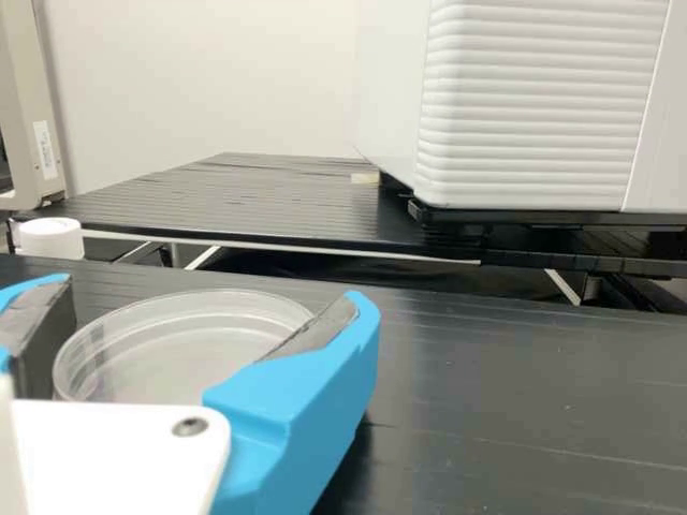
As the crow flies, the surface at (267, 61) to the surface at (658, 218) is 79.8 centimeters.
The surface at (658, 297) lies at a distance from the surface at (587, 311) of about 29.1 centimeters.
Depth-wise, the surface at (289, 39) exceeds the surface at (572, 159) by 62.3 centimeters.
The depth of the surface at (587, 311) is 25.8 centimeters.
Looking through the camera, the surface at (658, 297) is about 48.3 centimeters away.
